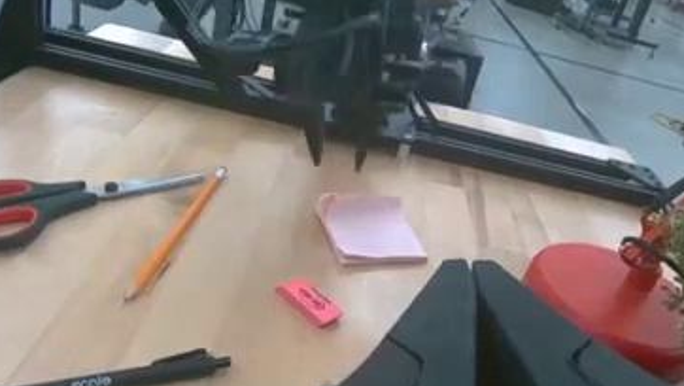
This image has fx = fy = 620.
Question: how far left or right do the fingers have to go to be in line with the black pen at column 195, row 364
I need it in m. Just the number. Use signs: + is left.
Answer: +0.130

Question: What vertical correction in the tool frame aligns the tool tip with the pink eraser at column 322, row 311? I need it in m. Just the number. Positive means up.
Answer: -0.158

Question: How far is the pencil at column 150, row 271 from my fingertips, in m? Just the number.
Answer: 0.346

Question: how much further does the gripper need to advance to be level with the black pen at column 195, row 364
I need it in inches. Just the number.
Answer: 7.6

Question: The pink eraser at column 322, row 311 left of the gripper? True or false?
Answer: True

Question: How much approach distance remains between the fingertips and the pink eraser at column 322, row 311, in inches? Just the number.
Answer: 10.4

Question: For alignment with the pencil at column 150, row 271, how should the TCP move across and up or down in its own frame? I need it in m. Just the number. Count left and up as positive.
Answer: +0.181, -0.129

